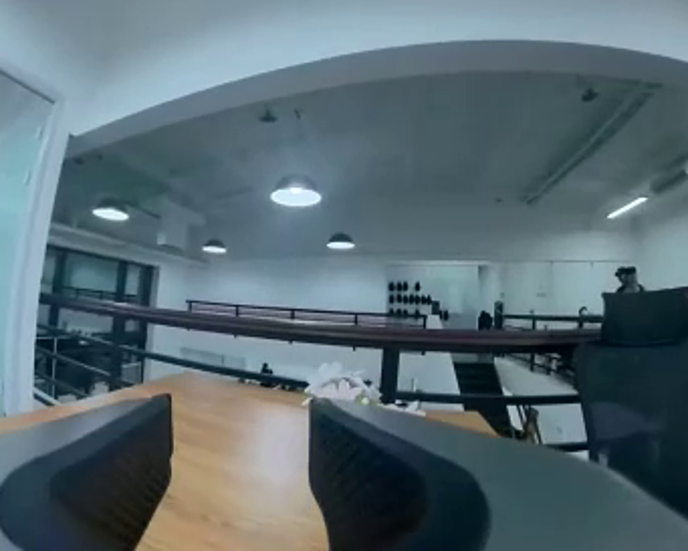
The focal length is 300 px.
the surface at (473, 114) z distance from camera:
3.89 m
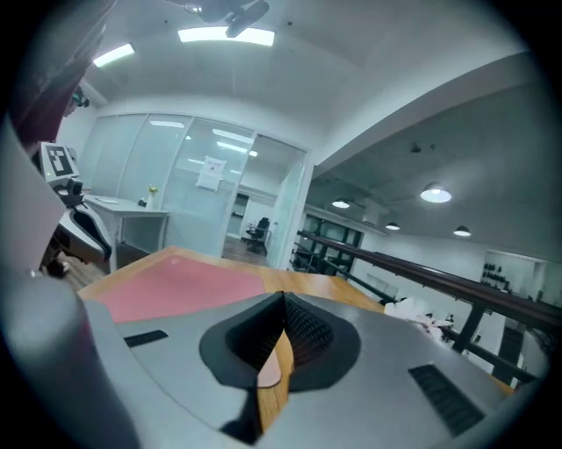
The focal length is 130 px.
the surface at (193, 128) z distance from camera:
1.63 m
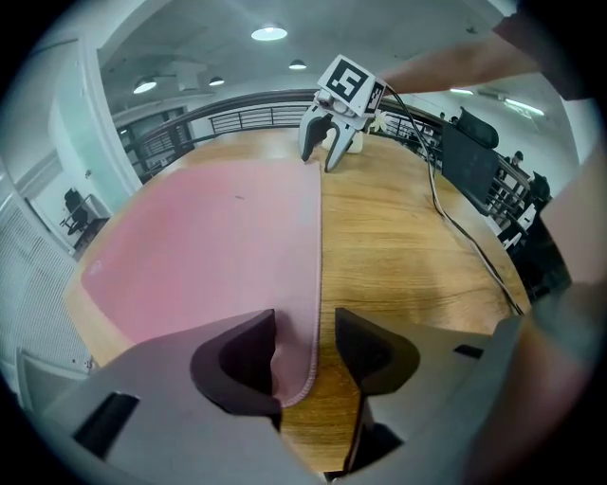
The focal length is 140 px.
the surface at (211, 224) z distance from camera:
0.14 m
